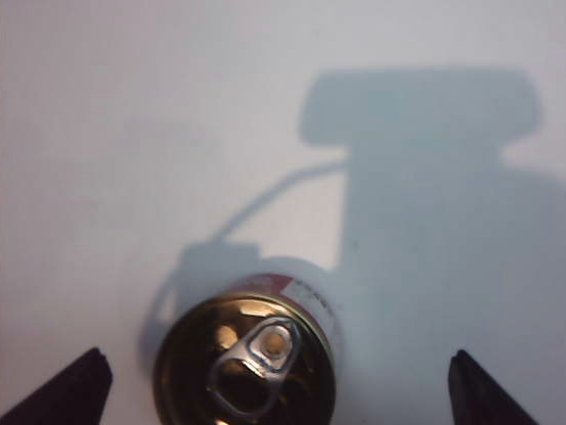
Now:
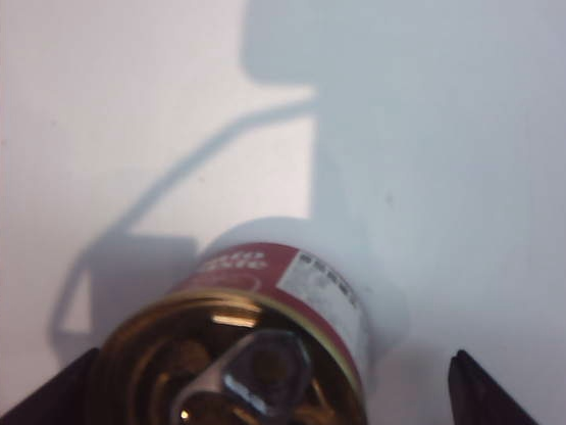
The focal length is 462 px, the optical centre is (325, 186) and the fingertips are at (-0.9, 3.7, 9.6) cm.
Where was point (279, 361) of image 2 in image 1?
[281, 338]
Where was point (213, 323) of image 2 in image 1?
[241, 314]
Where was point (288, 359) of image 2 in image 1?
[287, 336]
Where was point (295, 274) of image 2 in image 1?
[291, 289]
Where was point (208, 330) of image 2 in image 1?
[238, 319]
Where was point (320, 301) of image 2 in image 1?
[308, 306]
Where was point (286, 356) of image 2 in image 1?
[286, 334]
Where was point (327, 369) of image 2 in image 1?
[311, 344]
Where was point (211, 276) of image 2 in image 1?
[240, 287]
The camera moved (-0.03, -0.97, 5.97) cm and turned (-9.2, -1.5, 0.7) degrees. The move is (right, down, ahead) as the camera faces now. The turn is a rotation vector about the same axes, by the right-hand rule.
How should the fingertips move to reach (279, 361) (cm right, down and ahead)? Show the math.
Match in image 1: (281, 338)
Lens distortion: small
With the camera's turn undone = (281, 338) rotated by (9.2, 1.5, -0.7) degrees = (296, 259)
Parallax in y = 259 - 361 = -102 px
Pixels from centre = 259 - 186 = 73 px
Depth = (focal length * move down - pixels from centre * move ahead) / parallax = (462 * (-0.97) - 73 * 5.97) / (-102) = (-448.14 - 435.81) / (-102) = -883.95 / (-102) = 8.7 cm
Right of the camera = (x - centre x) * depth / focal length = (279 - 325) * 8.7 / 462 = -0.9 cm
Down from the camera = (y - centre y) * depth / focal length = (361 - 186) * 8.7 / 462 = 3.3 cm
Offset = (right, down, depth) - fingertips = (-0.9, 3.3, 8.7) - (-0.9, 3.7, 9.6) = (0.0, -0.4, -0.9) cm
Between the fingers? yes
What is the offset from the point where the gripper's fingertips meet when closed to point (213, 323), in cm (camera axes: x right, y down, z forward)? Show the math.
Match in image 1: (241, 314)
Lens distortion: small
With the camera's turn undone = (241, 314) rotated by (9.2, 1.5, -0.7) degrees = (257, 237)
Parallax in y = 237 - 323 = -86 px
Pixels from centre = 237 - 186 = 51 px
Depth = (focal length * move down - pixels from centre * move ahead) / parallax = (462 * (-0.97) - 51 * 5.97) / (-86) = (-448.14 - 304.47) / (-86) = -752.61 / (-86) = 8.8 cm
Right of the camera = (x - centre x) * depth / focal length = (213 - 325) * 8.8 / 462 = -2.1 cm
Down from the camera = (y - centre y) * depth / focal length = (323 - 186) * 8.8 / 462 = 2.6 cm
Offset = (right, down, depth) - fingertips = (-2.1, 2.6, 8.8) - (-0.9, 3.7, 9.6) = (-1.2, -1.1, -0.8) cm
Between the fingers? maybe
